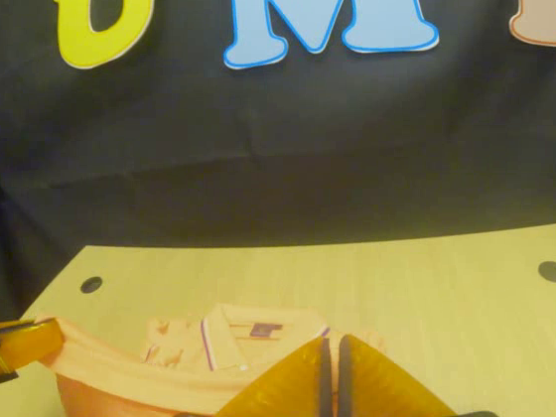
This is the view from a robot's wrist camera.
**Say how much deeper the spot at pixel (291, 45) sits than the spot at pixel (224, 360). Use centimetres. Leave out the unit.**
8.5

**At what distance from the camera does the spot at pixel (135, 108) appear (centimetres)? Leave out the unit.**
54.2

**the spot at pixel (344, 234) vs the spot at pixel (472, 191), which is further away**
spot at pixel (344, 234)

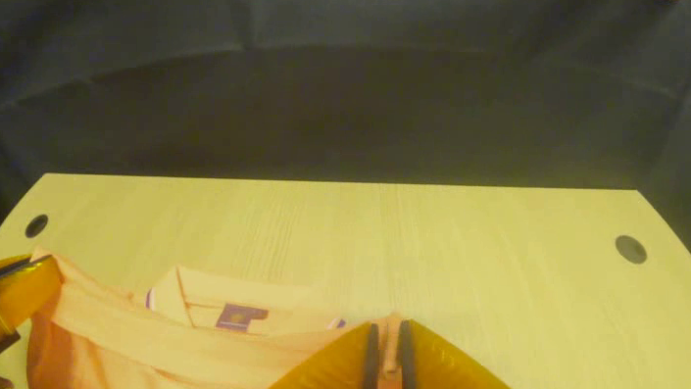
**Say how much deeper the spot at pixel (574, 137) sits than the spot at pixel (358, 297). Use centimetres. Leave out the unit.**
8.7

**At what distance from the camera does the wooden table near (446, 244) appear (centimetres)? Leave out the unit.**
29.8

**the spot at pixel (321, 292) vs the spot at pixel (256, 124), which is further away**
spot at pixel (256, 124)

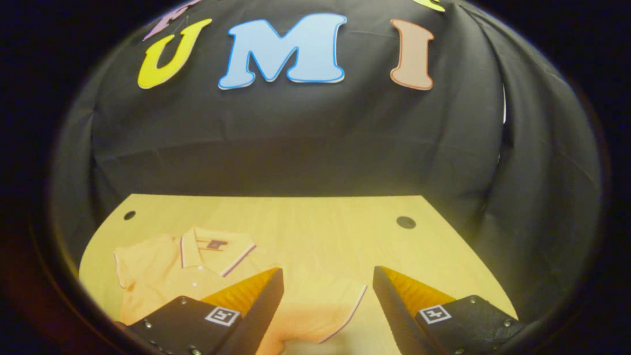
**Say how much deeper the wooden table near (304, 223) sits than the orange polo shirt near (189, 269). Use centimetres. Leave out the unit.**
16.7

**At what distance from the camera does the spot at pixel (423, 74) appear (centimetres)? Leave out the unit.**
38.8

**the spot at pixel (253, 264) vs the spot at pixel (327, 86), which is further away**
spot at pixel (327, 86)

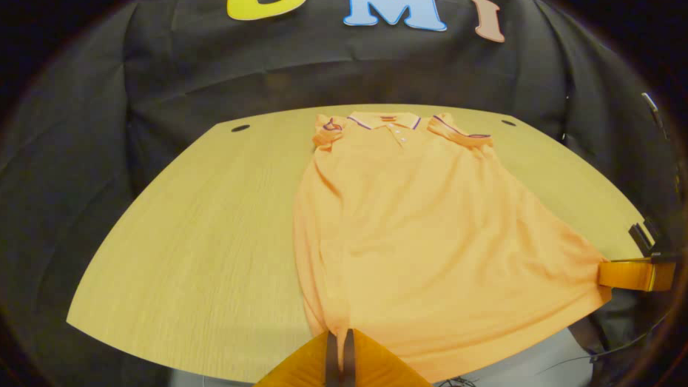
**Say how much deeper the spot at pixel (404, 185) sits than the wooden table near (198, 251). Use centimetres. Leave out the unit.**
8.1

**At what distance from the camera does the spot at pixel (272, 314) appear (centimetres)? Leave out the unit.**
17.1

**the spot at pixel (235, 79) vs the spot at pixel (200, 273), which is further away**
spot at pixel (235, 79)

